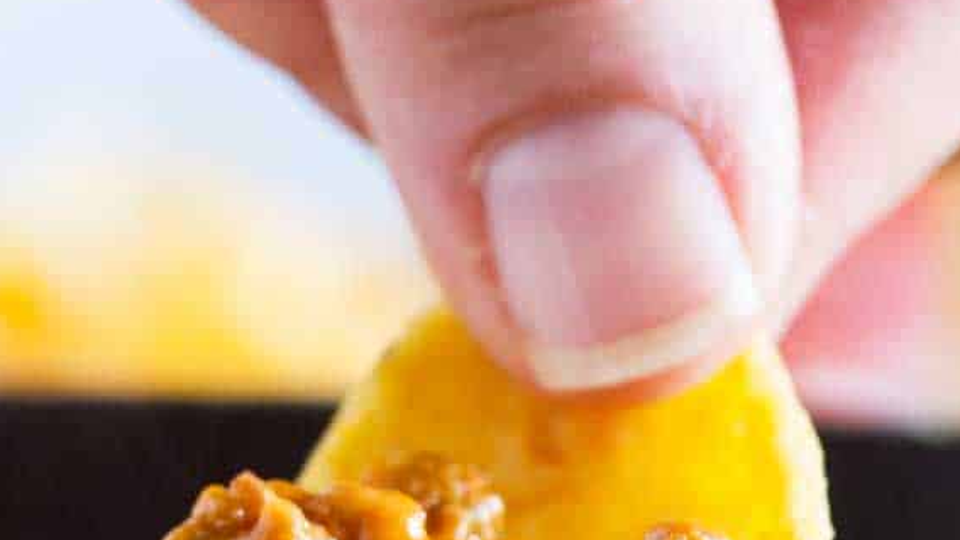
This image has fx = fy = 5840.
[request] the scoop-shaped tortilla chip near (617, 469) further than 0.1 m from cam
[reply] Yes.
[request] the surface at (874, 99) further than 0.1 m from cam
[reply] Yes.
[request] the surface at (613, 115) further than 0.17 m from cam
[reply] Yes.
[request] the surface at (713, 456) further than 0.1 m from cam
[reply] Yes.
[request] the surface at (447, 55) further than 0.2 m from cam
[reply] Yes.
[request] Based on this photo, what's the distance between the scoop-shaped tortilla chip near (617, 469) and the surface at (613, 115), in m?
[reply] About 0.021 m.
